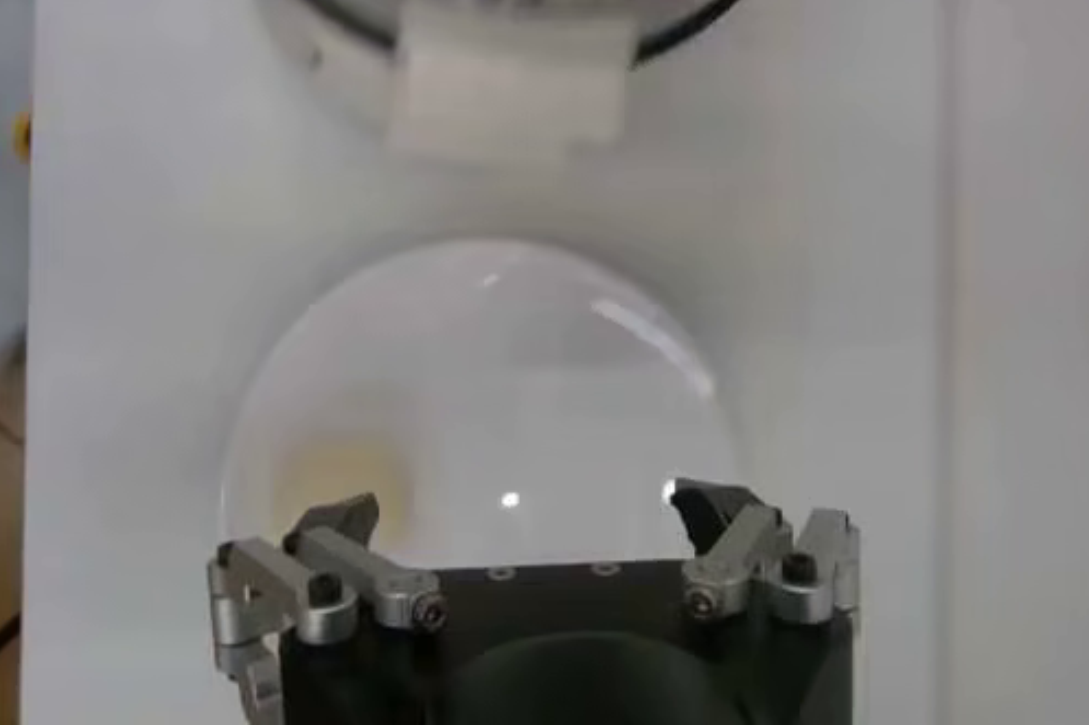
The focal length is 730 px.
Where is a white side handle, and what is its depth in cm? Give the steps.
Pixel: (507, 97)
Endpoints: (392, 74), (625, 98)
Apparent size = sqrt((625 - 392)**2 + (98 - 74)**2) = 234 px
True size ~ 9.2 cm
Depth = focal length * true size / apparent size = 730 * 9.2 / 234 = 28.7 cm
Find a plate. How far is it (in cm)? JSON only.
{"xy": [485, 358], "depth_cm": 46.4}
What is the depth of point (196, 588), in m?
0.43
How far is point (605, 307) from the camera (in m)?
0.48
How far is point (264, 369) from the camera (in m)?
0.44
